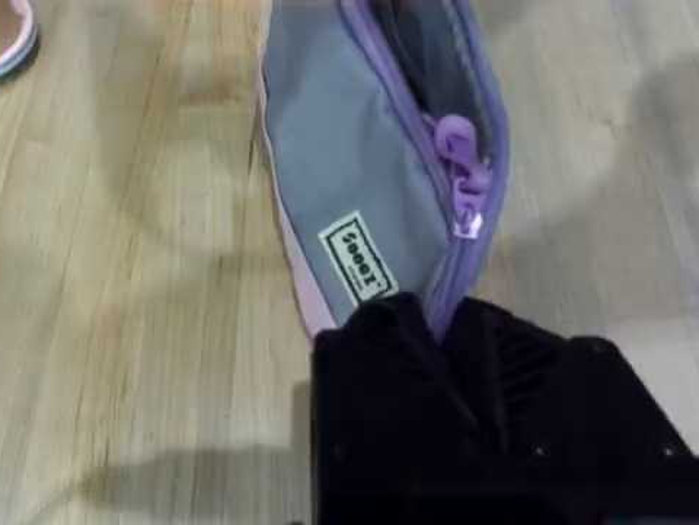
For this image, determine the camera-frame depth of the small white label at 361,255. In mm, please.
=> 218 mm from the camera.
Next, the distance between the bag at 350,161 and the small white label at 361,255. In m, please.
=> About 0.039 m apart.
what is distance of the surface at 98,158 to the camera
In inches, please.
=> Roughly 11.5 in from the viewpoint.
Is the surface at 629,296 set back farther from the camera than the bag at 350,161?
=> yes
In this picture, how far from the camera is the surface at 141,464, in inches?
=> Around 9.0 in.
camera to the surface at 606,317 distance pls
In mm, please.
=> Approximately 276 mm.
